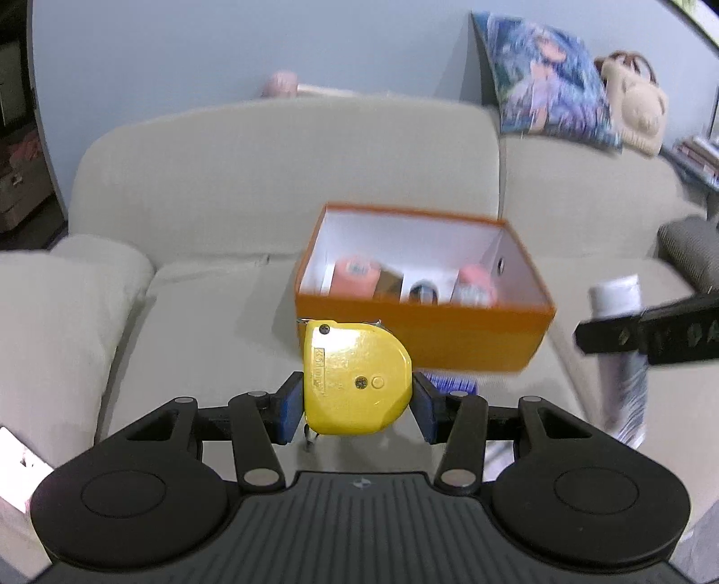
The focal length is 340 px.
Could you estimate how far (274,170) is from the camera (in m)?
0.558

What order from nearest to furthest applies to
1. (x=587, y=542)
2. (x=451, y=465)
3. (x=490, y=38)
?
(x=587, y=542) → (x=451, y=465) → (x=490, y=38)

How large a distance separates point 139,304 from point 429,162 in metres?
0.585

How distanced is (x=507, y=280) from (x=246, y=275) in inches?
17.07

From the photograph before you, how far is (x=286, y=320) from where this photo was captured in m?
0.472

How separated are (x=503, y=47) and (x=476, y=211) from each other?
38.8 cm

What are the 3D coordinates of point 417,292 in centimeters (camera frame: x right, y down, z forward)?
(7.9, -1.3, 47.4)

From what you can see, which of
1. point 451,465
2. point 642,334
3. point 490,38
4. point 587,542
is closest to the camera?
point 587,542

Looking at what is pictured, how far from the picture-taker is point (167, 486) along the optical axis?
0.168ft

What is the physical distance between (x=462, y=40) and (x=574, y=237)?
0.534 meters

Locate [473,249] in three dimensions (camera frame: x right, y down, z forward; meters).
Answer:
(0.182, -0.086, 0.521)

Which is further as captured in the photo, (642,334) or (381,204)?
(381,204)

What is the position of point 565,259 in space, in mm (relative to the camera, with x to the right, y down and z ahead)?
(463, -96, 656)

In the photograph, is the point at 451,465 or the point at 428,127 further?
the point at 428,127

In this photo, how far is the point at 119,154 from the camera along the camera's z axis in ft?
1.659

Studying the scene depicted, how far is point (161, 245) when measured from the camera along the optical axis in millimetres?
583

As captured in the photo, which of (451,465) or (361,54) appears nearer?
(451,465)

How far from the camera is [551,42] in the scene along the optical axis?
485 mm

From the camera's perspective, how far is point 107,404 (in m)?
0.344

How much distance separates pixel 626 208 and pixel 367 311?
78.1 centimetres

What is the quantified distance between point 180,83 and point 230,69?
0.414ft

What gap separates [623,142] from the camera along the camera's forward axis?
0.596m

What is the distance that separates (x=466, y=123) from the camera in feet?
1.859
